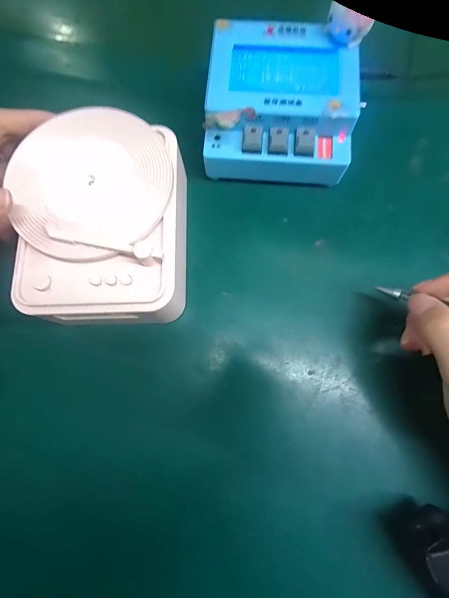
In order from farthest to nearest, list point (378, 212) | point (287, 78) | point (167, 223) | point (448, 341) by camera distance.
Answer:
point (378, 212)
point (287, 78)
point (167, 223)
point (448, 341)

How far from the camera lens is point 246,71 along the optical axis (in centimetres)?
20.8

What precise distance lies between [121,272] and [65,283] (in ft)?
0.112

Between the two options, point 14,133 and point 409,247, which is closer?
point 14,133

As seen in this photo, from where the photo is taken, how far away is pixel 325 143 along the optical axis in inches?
8.30

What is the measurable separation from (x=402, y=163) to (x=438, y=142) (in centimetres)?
3.5

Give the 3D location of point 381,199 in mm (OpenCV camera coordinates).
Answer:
(119, -75, 232)

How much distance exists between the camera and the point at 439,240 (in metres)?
0.221

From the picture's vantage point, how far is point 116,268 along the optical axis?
178mm

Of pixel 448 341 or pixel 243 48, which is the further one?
pixel 243 48

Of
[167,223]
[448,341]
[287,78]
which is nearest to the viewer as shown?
[448,341]

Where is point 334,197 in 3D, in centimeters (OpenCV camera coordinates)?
(8.3, -7.6, 23.0)

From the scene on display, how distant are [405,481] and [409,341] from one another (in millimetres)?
95

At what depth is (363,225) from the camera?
0.745ft

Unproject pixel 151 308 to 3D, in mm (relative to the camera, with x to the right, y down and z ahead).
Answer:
(-42, 5, 175)

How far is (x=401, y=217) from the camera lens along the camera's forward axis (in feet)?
0.750

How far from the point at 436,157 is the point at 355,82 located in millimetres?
92

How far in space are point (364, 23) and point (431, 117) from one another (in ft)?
0.323

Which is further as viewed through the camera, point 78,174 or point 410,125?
point 410,125

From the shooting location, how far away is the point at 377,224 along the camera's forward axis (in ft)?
0.746

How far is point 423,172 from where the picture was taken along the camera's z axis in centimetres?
23.6

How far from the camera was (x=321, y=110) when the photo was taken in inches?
7.69

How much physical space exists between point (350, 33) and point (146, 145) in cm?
14.9
